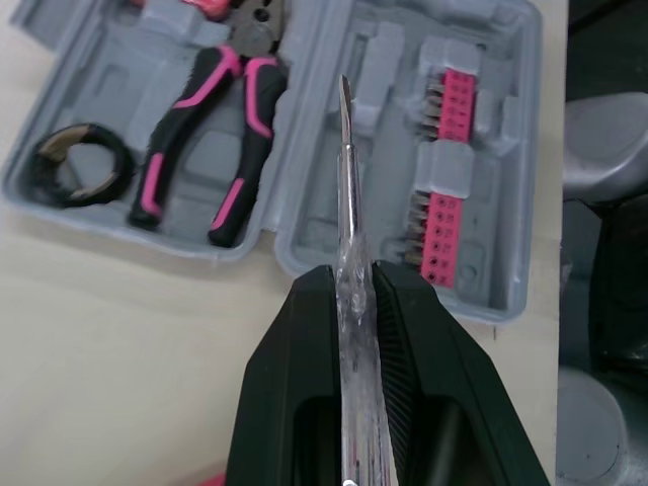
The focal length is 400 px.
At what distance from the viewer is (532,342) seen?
0.197 meters

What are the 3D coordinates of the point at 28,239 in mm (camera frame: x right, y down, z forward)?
(-147, -4, 192)

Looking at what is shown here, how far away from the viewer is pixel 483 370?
0.063 meters

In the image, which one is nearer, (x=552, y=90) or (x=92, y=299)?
(x=92, y=299)

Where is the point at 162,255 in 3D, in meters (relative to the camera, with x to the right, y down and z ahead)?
(-0.081, 0.004, 0.194)

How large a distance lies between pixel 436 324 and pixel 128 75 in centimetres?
21.8

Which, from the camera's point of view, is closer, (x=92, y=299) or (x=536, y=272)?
(x=92, y=299)

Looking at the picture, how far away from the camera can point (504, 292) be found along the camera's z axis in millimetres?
191

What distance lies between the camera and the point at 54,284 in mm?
187

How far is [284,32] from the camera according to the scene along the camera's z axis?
0.219m

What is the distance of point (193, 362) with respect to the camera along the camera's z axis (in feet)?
0.597

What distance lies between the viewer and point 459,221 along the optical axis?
7.67 inches

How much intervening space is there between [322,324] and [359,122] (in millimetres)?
165

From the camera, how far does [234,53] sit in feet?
0.688

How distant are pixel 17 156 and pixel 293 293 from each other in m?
0.179

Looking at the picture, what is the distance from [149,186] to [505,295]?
6.99 inches

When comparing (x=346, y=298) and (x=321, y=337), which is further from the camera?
(x=346, y=298)

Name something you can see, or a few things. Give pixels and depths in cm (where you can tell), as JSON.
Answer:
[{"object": "clear-handled metal screwdriver", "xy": [348, 182]}, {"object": "open grey plastic tool case", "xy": [510, 213], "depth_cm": 20.4}, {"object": "black tape roll", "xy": [81, 173], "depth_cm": 19.0}]
